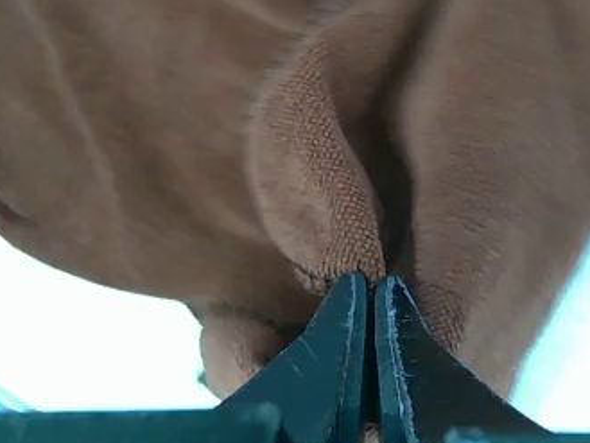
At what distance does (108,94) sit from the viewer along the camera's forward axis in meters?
0.271

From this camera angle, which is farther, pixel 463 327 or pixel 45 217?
pixel 45 217

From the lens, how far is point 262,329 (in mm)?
264

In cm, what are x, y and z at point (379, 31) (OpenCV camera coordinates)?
(2.6, -5.7, 21.1)

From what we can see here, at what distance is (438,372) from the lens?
91 mm

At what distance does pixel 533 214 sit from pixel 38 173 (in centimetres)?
20.3

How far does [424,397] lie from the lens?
0.083 meters

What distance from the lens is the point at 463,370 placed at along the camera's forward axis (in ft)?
0.300

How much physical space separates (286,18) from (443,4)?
5.3 cm

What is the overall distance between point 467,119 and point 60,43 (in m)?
0.161

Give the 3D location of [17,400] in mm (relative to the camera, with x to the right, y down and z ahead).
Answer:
(-138, 90, 372)

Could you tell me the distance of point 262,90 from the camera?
23.2 centimetres

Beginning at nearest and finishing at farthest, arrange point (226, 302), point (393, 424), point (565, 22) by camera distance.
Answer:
1. point (393, 424)
2. point (565, 22)
3. point (226, 302)

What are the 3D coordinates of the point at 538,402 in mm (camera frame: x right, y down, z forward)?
(82, 61, 231)

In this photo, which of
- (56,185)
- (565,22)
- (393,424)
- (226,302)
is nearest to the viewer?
(393,424)

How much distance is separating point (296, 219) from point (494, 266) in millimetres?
59

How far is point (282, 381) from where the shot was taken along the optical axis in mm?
90

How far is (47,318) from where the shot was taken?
336 millimetres

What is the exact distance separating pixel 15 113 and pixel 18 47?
0.028 metres

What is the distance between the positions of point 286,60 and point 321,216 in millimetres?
58

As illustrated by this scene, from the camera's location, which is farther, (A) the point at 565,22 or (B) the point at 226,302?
(B) the point at 226,302

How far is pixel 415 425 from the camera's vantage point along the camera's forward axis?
73mm

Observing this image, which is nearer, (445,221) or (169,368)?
(445,221)
